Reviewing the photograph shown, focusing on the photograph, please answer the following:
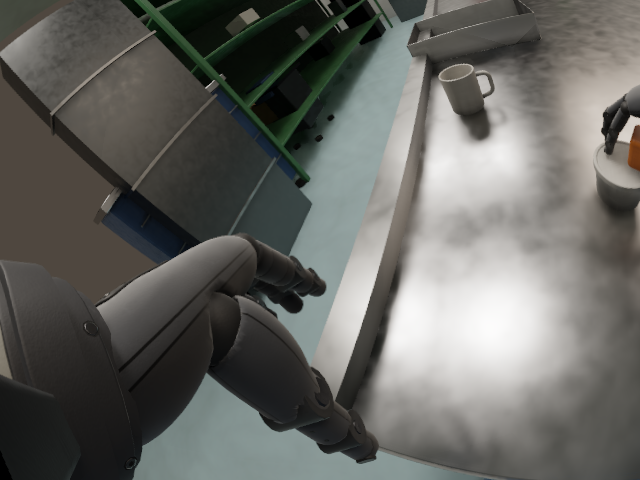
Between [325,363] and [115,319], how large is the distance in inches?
14.02

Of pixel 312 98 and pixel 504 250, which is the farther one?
pixel 312 98

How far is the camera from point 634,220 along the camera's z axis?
22.8 centimetres

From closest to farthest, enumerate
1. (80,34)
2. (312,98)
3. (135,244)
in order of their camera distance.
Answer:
(80,34) < (135,244) < (312,98)

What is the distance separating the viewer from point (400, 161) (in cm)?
53.6

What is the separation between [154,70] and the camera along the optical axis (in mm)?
1434

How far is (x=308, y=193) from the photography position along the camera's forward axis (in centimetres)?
271.7

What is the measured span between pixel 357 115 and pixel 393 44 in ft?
8.625

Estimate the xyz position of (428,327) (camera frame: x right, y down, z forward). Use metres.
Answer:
(0.151, 0.122, 0.366)

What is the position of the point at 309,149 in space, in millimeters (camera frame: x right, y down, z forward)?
(-127, -1097, 3343)

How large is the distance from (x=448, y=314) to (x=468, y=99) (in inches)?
19.10

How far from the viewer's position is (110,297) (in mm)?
64

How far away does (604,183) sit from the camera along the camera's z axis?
25.2 centimetres

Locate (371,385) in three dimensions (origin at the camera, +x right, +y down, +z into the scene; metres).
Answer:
(0.072, 0.205, 0.361)

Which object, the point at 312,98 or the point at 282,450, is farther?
the point at 312,98

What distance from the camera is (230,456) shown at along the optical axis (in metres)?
1.416

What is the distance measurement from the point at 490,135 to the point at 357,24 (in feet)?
21.552

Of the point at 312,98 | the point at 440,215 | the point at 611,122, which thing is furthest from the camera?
the point at 312,98

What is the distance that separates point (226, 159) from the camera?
1893 mm

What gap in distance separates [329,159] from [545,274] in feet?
9.008

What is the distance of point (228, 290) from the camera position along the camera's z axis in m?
0.093

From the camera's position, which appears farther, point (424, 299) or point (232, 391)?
point (424, 299)

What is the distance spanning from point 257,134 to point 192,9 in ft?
5.709
